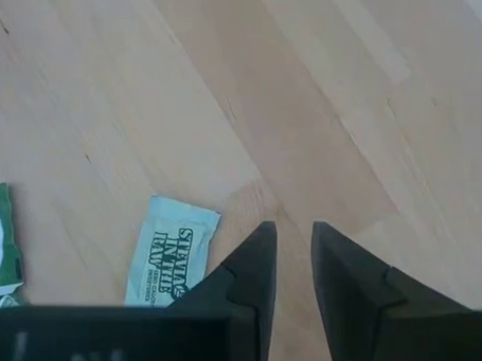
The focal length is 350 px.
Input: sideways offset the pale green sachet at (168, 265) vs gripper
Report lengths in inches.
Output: left by 2.1
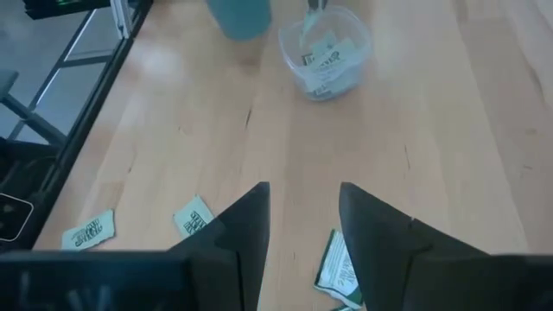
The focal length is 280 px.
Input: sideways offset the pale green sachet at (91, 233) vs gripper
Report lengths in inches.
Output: left by 8.2
